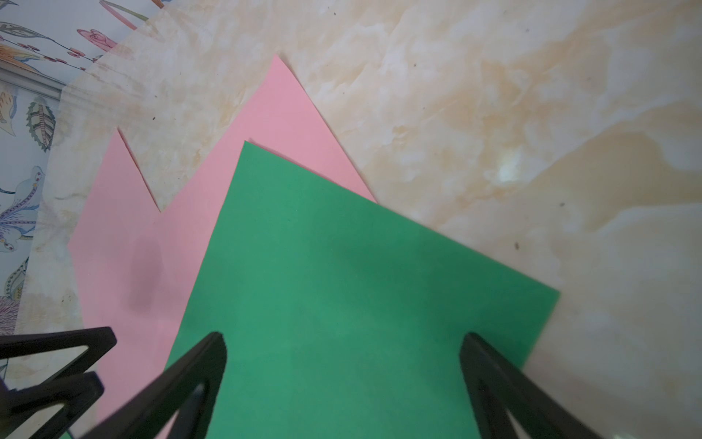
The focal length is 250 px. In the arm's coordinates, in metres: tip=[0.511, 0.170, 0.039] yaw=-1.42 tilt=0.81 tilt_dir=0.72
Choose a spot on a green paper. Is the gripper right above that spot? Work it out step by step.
Green paper: at (344, 299)
Going straight down, the gripper lands at: (369, 335)
Gap right in the image ≈ -0.013 m
Gap up in the image ≈ 0.014 m
Image right, in the arm's axes = (cos(yaw), sin(yaw)) = (cos(-1.42), sin(-1.42)) = (0.150, -0.989)
Image up, in the arm's axes = (-sin(yaw), cos(yaw)) = (0.989, 0.150)
Move = gap right * image right + gap up * image up = -0.013 * (0.150, -0.989) + 0.014 * (0.989, 0.150) = (0.012, 0.015) m
New position = tip + move = (0.511, 0.170) + (0.012, 0.015) = (0.523, 0.185) m
Distance to move = sqrt(0.012^2 + 0.015^2) = 0.019 m
Lined up (within 0.02 m)? 0.019 < 0.02, so yes
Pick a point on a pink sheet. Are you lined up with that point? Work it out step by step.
Pink sheet: at (140, 287)
Going straight down, the gripper lands at: (369, 335)
Gap right in the image ≈ -0.238 m
Gap up in the image ≈ 0.007 m
Image right, in the arm's axes = (cos(yaw), sin(yaw)) = (cos(-1.42), sin(-1.42)) = (0.150, -0.989)
Image up, in the arm's axes = (-sin(yaw), cos(yaw)) = (0.989, 0.150)
Move = gap right * image right + gap up * image up = -0.238 * (0.150, -0.989) + 0.007 * (0.989, 0.150) = (-0.029, 0.236) m
New position = tip + move = (0.511, 0.170) + (-0.029, 0.236) = (0.482, 0.406) m
Distance to move = sqrt((-0.029)^2 + 0.236^2) = 0.238 m
Lined up (within 0.02 m)? 0.238 >= 0.02, so no
